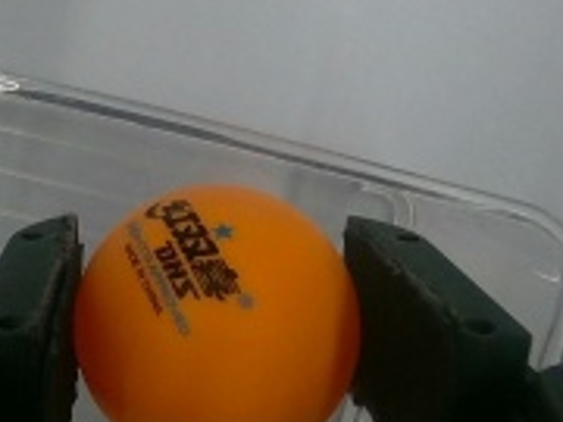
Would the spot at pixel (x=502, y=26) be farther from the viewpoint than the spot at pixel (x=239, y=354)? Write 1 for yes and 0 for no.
1
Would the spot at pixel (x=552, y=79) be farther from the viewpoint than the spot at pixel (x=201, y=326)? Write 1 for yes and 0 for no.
1
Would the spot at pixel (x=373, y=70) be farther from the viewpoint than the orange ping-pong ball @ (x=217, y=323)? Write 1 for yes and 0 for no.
1
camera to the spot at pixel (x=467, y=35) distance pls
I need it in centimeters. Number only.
17.3
